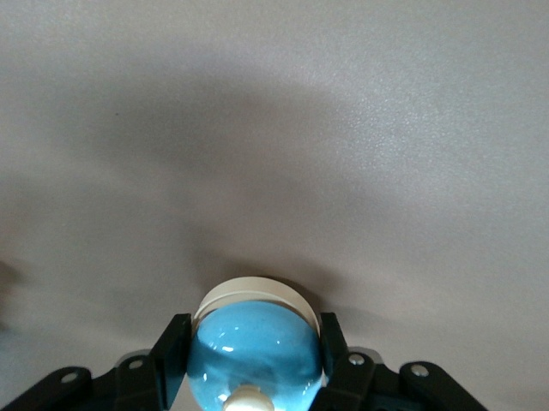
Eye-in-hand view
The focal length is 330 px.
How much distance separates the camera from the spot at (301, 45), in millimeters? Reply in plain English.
In this image, the depth of the spot at (301, 45) is roughly 132 millimeters.
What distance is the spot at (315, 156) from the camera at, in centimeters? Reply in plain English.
From the viewpoint of this photo, the spot at (315, 156) is 14.3 centimeters away.
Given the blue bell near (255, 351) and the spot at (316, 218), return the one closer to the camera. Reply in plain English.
Out of the blue bell near (255, 351) and the spot at (316, 218), closest to the camera is the blue bell near (255, 351).
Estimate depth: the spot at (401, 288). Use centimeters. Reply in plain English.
In this image, the depth of the spot at (401, 288) is roughly 15.7 centimeters.
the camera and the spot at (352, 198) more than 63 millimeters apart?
yes
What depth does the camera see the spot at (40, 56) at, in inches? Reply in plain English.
From where the picture was taken, the spot at (40, 56) is about 5.4 inches away.
